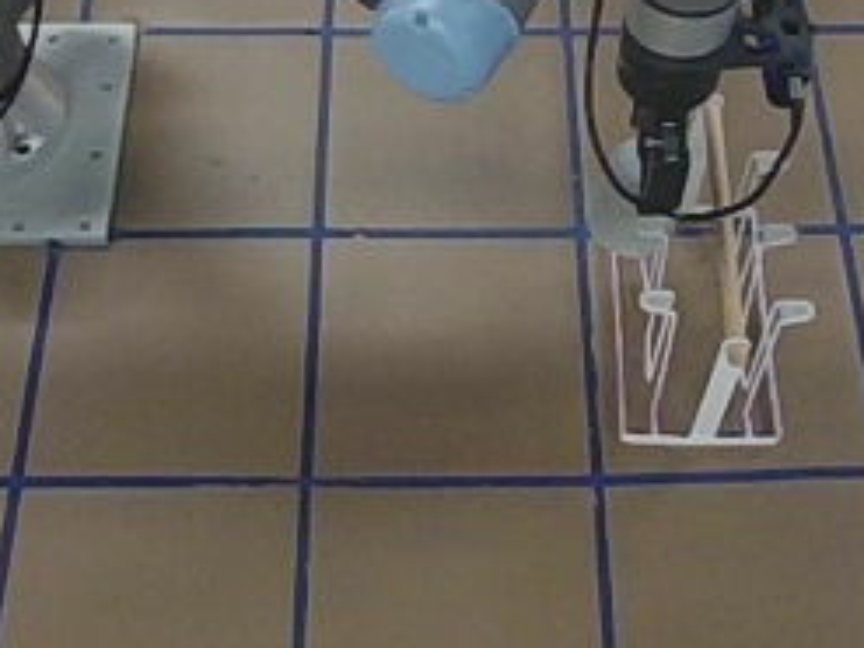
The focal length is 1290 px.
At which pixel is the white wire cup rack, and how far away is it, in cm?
(694, 327), 113.1 cm
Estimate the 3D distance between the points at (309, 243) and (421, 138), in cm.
15.3
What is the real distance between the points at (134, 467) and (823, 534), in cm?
56.5
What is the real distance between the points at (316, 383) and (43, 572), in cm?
26.7
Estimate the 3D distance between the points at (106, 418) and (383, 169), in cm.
34.3
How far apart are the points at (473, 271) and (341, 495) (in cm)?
24.1
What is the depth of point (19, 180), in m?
1.190
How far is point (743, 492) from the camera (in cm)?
105.7
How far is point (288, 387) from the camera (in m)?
1.110
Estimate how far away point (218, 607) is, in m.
1.013
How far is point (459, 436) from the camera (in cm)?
108.5
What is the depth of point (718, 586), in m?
1.021
